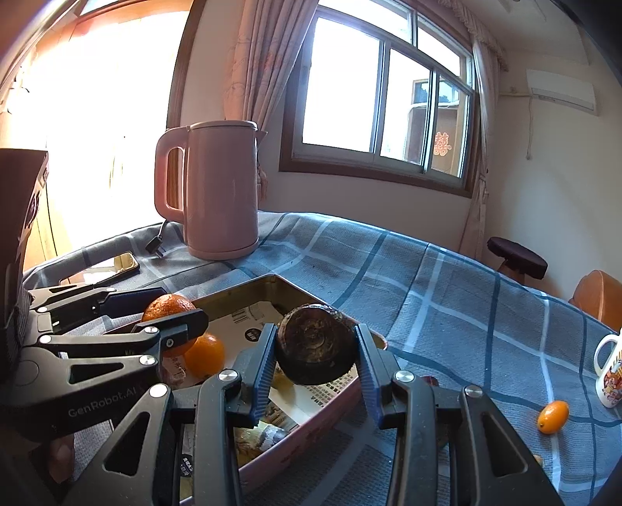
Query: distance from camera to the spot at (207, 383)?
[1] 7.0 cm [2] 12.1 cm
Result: 1
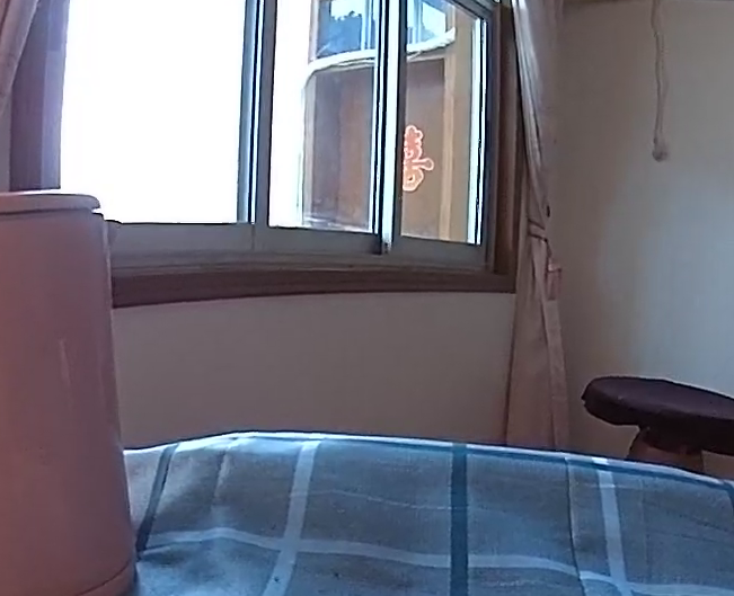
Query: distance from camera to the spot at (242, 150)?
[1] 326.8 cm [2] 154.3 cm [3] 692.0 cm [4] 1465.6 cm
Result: 2
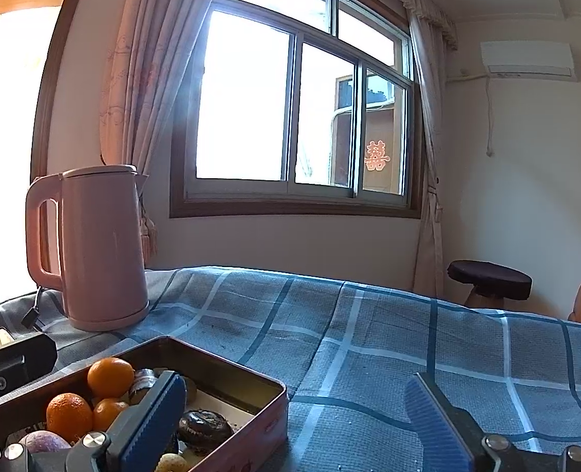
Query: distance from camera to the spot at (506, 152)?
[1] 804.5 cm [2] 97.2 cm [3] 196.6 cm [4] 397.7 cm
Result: 3
